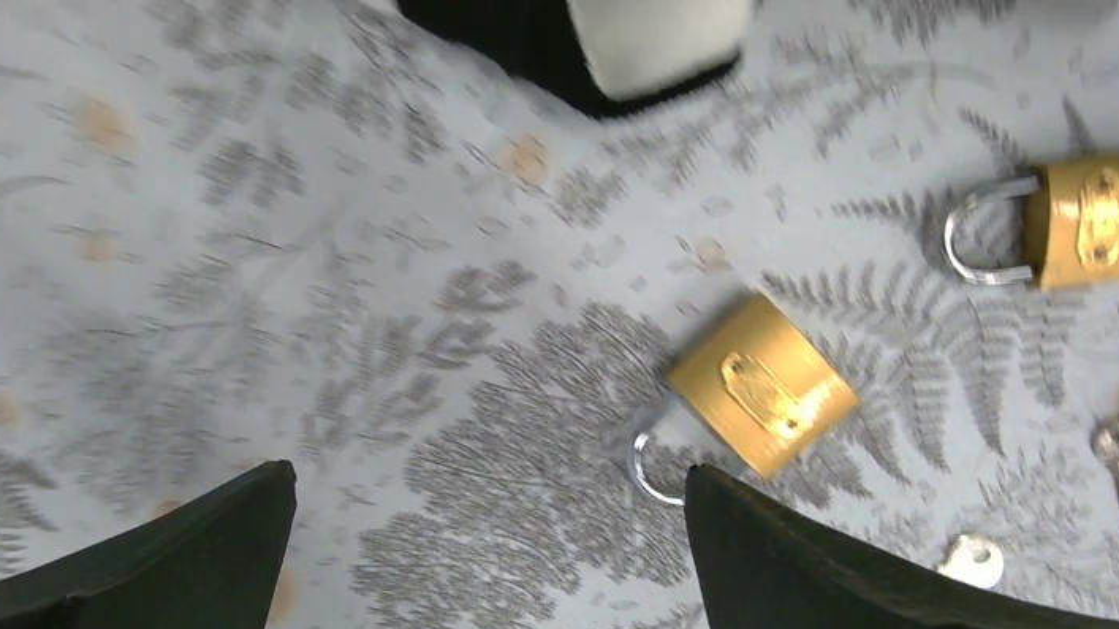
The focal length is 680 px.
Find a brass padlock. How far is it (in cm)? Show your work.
Pixel: (1096, 206)
Opposite edges: (1051, 165), (1066, 286)
Size in pixels = √((1066 − 1051)² + (286 − 165)²) = 122 px
Actual size ≈ 3.6 cm
Depth = focal length × actual size / size in pixels = 680 × 3.6 / 122 = 20.1 cm
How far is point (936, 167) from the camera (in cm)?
20.4
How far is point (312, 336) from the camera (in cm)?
23.7
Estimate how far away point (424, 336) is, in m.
0.233
